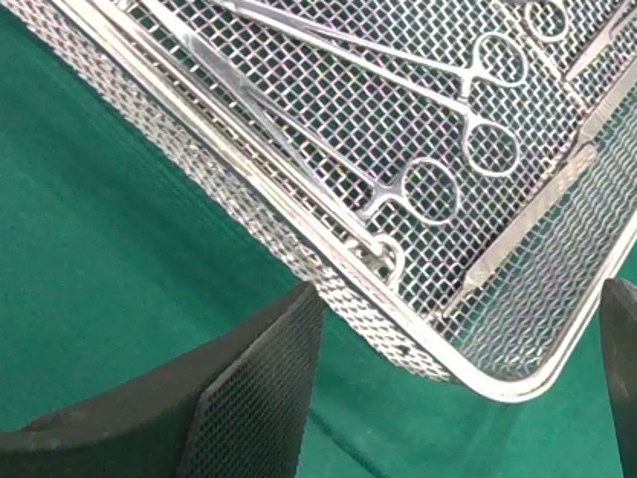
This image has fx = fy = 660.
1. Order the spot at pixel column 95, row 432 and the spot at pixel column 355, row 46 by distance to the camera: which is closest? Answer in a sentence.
Looking at the spot at pixel column 95, row 432 and the spot at pixel column 355, row 46, the camera sits closer to the spot at pixel column 95, row 432.
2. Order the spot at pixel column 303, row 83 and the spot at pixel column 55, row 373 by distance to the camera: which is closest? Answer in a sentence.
Looking at the spot at pixel column 303, row 83 and the spot at pixel column 55, row 373, the camera sits closer to the spot at pixel column 55, row 373.
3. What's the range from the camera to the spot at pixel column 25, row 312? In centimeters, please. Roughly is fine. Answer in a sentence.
The depth of the spot at pixel column 25, row 312 is 24 centimeters.
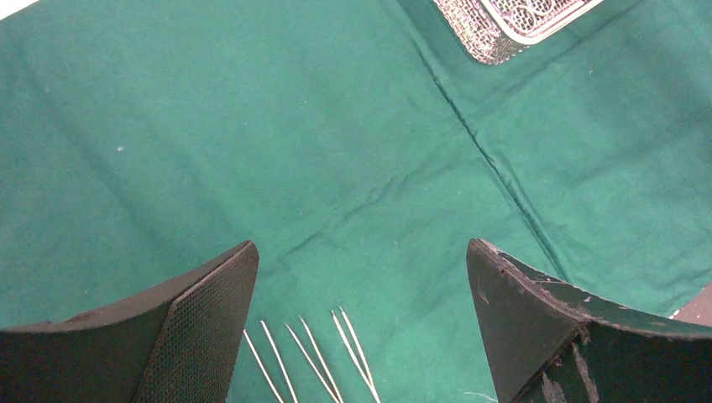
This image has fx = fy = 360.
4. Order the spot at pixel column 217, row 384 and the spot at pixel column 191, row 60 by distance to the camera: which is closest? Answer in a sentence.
Looking at the spot at pixel column 217, row 384 and the spot at pixel column 191, row 60, the camera sits closer to the spot at pixel column 217, row 384.
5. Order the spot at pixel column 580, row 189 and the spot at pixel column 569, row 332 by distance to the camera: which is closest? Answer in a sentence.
Looking at the spot at pixel column 580, row 189 and the spot at pixel column 569, row 332, the camera sits closer to the spot at pixel column 569, row 332.
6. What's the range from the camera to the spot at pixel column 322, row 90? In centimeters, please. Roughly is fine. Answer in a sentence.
The depth of the spot at pixel column 322, row 90 is 34 centimeters.
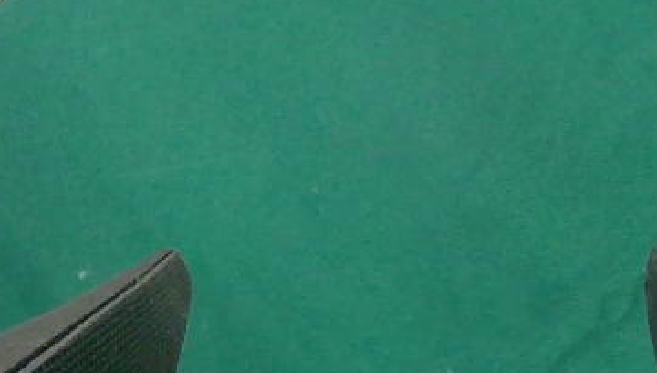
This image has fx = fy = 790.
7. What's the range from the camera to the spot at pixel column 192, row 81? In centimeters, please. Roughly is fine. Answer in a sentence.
The depth of the spot at pixel column 192, row 81 is 38 centimeters.
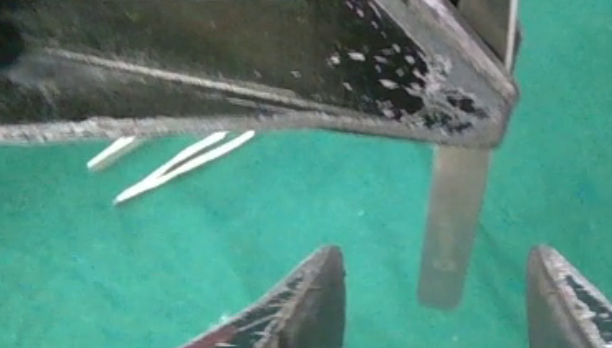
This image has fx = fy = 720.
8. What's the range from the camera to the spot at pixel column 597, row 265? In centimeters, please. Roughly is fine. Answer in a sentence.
The depth of the spot at pixel column 597, row 265 is 31 centimeters.
